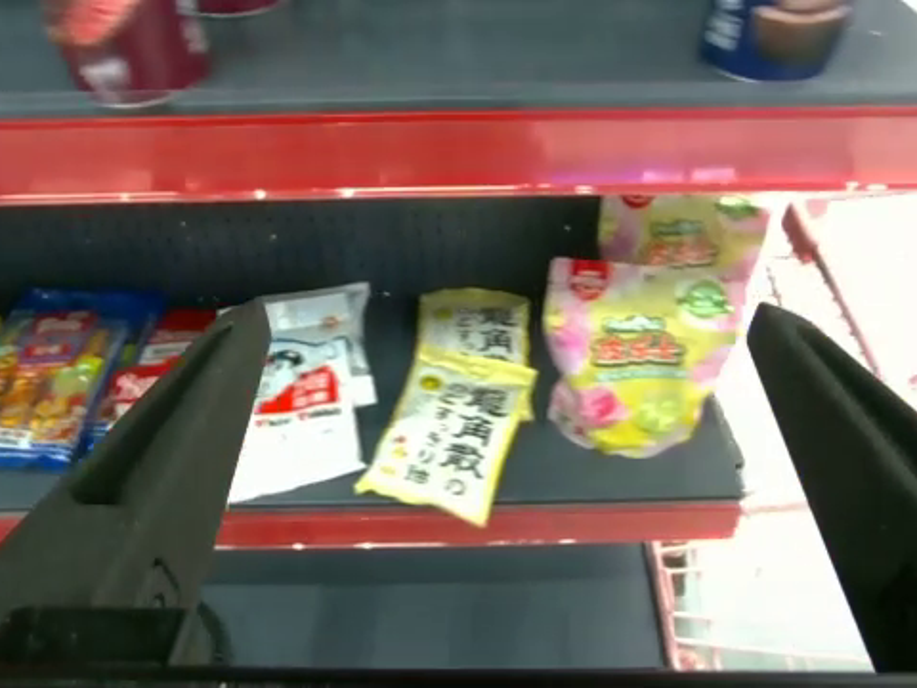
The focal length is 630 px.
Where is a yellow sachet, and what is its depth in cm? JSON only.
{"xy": [461, 413], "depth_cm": 65.6}
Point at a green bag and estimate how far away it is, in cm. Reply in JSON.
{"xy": [642, 354], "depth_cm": 57.5}
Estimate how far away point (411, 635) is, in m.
0.913
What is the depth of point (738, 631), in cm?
101.1
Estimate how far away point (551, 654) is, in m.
0.893
